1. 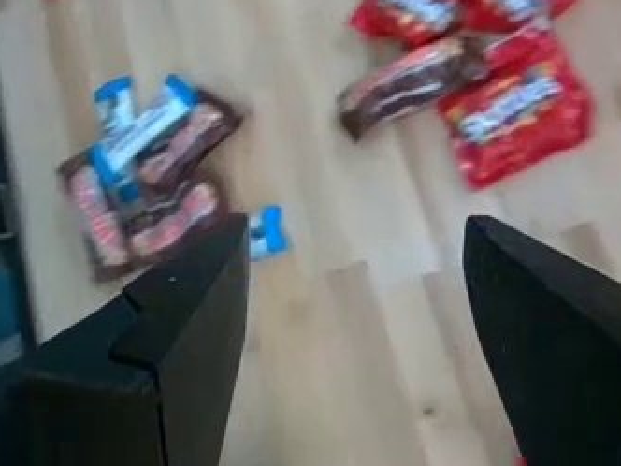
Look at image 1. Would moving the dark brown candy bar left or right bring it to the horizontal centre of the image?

left

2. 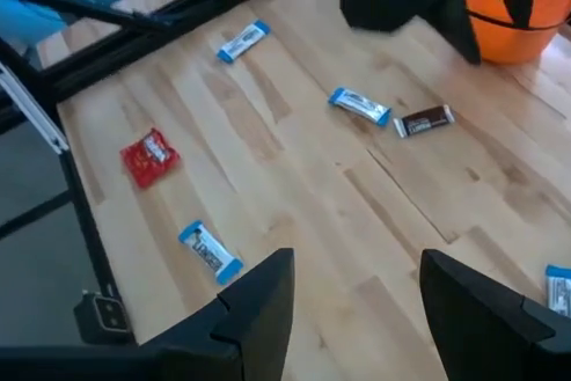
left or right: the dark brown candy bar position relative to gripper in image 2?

right

